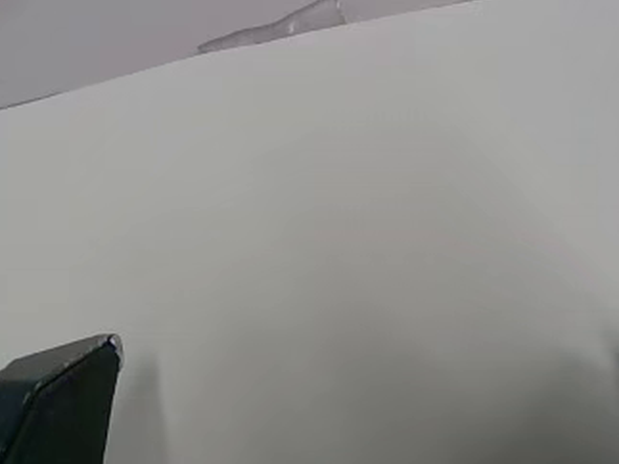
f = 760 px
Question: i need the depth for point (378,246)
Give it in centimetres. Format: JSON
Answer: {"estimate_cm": 12.3}

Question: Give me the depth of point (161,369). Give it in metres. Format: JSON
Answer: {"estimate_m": 0.112}

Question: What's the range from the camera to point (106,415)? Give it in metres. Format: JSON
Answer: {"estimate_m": 0.089}

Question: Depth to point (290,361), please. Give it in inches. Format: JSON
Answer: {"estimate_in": 4.3}

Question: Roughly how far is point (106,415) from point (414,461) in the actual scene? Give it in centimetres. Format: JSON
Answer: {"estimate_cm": 4.0}

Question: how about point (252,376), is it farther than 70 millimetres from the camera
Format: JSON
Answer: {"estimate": true}

